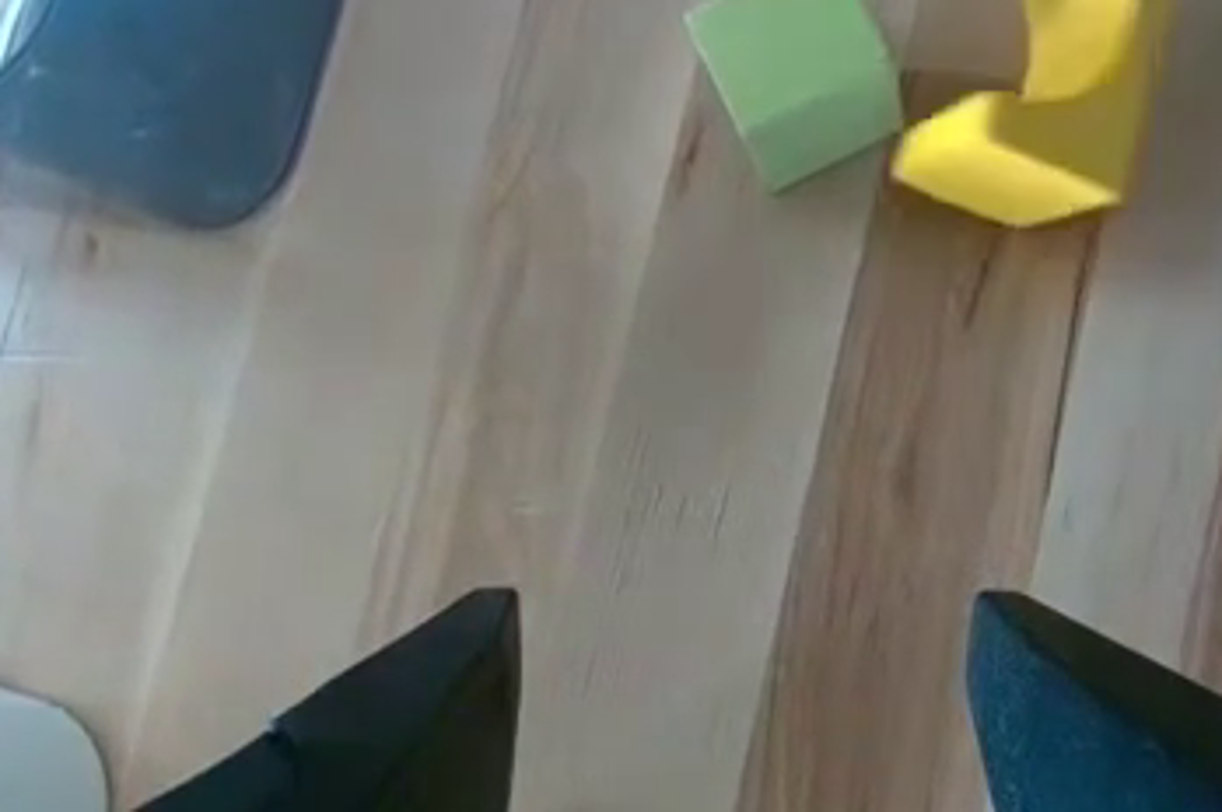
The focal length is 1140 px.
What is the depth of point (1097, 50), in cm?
19.9
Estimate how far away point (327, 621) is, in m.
0.248
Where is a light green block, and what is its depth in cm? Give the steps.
Pixel: (786, 36)
Edge pixels: (727, 103), (877, 28)
Size in pixels = √((877 − 727)² + (103 − 28)²) = 168 px
Physical size ≈ 3.0 cm
Distance from the camera = focal length × physical size ÷ size in pixels = 1140 × 3.0 ÷ 168 = 20.4 cm
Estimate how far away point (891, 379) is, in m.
0.224
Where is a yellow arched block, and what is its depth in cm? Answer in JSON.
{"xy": [1020, 155], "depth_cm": 19.1}
